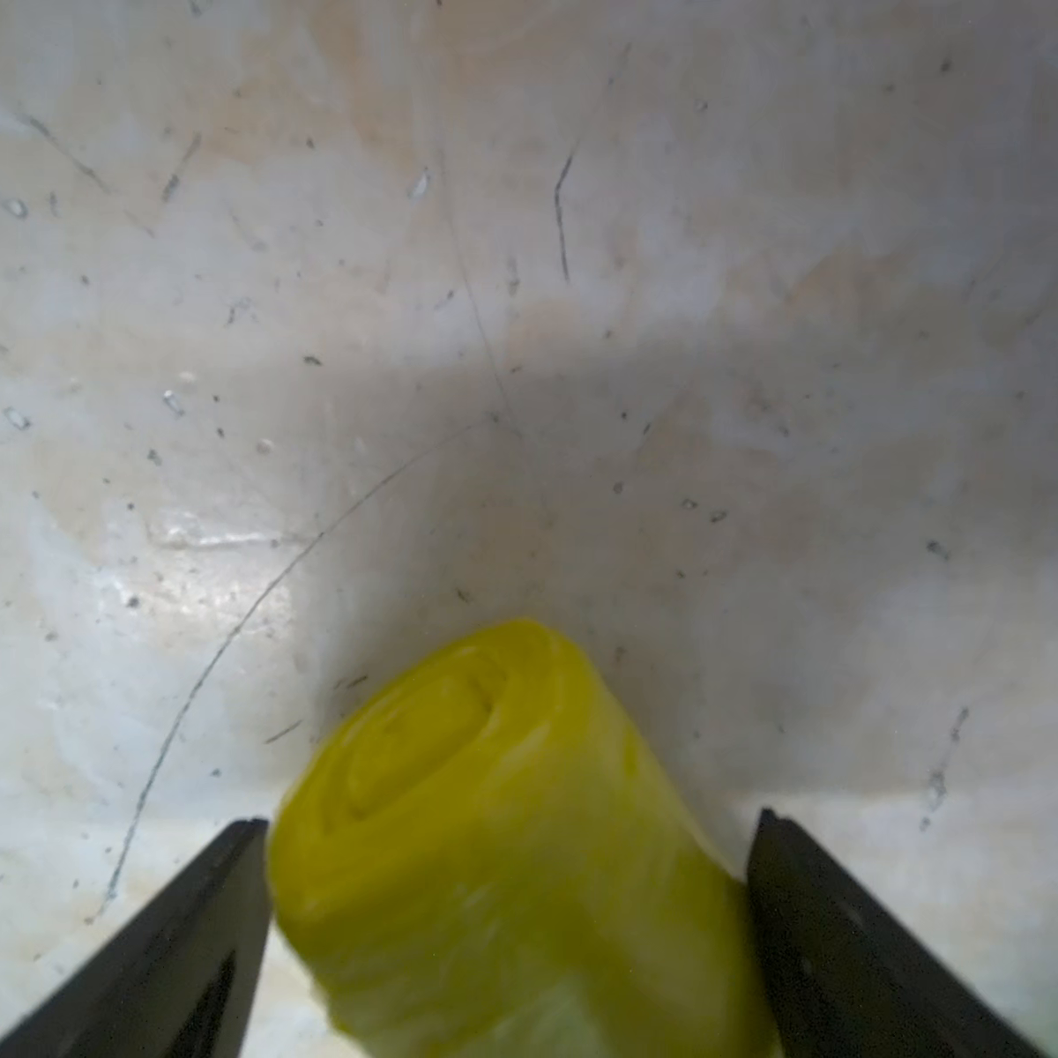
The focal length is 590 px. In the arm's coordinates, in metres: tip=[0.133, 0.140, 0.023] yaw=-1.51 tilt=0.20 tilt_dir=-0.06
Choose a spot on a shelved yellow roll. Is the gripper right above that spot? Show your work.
Shelved yellow roll: pixel (510, 912)
Spot straight below the gripper: (498, 852)
Error right in the image ≈ 0.001 m
Error up in the image ≈ 0.013 m, after correcting for the viewing angle (in raw pixels, the point is below the landing spot)
Image right, in the arm's axes = (cos(yaw), sin(yaw)) = (cos(-1.51), sin(-1.51)) = (0.061, -0.998)
Image up, in the arm's axes = (-sin(yaw), cos(yaw)) = (0.998, 0.061)
Move = error right × image right + error up × image up = 0.001 × (0.061, -0.998) + 0.013 × (0.998, 0.061) = (0.013, 0.000) m
New position = tip + move = (0.133, 0.140) + (0.013, 0.000) = (0.146, 0.140) m
Length of the move = √(0.013² + 0.000²) = 0.013 m
Lined up (within 0.02 m)? 0.013 < 0.02, so yes
